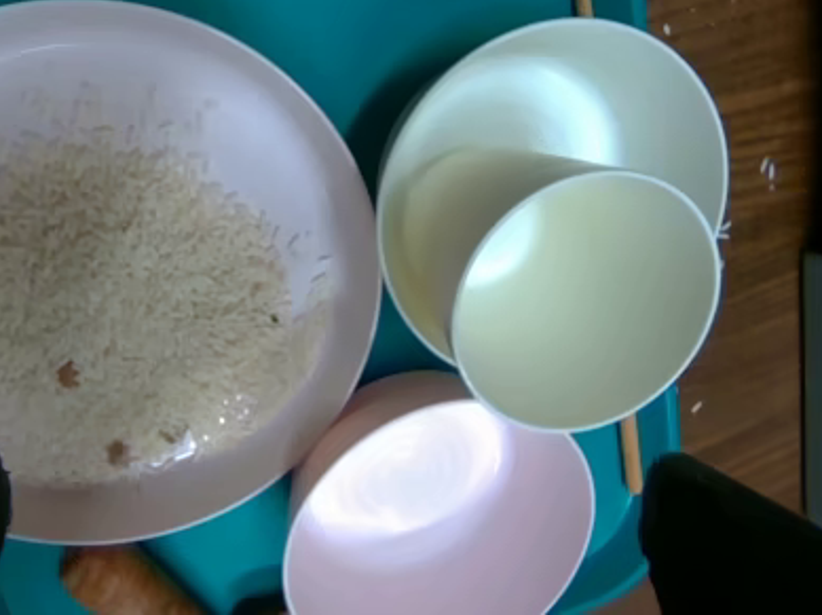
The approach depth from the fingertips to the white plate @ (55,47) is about 142 mm.
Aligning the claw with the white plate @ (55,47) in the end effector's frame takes 82 mm left and 32 mm up.
